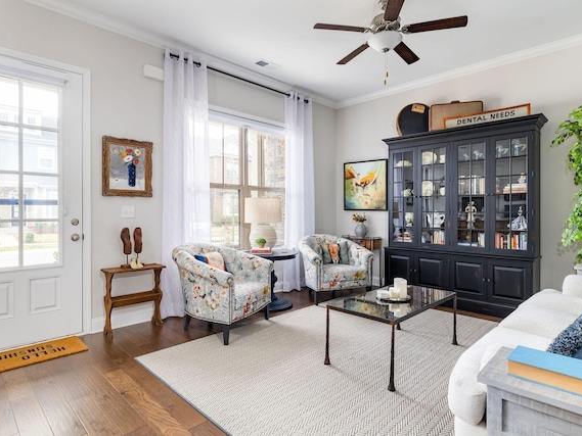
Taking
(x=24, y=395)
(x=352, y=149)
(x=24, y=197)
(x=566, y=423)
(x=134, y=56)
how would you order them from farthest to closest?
(x=352, y=149) > (x=134, y=56) > (x=24, y=197) > (x=24, y=395) > (x=566, y=423)

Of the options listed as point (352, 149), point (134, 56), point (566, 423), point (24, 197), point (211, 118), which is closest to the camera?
point (566, 423)

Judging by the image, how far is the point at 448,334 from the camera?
3.22m

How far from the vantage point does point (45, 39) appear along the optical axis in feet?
9.84

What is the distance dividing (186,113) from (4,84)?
154cm

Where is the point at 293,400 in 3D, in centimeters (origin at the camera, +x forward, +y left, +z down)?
(214, -1, 112)

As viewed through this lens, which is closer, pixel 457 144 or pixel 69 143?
pixel 69 143

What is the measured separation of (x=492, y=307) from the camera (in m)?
3.84

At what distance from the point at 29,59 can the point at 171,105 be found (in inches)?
47.9

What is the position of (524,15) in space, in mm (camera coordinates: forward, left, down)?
(3192, -2134, -1852)

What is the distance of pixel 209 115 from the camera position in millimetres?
4142

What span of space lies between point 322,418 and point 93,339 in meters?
2.26

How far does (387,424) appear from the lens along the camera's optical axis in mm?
1897

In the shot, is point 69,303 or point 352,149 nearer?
point 69,303

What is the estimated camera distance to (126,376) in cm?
245

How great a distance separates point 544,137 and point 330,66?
2550 millimetres

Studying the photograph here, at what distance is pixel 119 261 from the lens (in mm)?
3442

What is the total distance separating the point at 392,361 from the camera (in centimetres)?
223

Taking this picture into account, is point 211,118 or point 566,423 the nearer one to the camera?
point 566,423

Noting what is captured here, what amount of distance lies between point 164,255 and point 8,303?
4.28 feet

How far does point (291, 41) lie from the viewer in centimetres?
367

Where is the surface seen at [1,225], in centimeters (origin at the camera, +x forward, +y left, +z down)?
(284, 235, 6)

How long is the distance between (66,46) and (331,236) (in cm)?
361
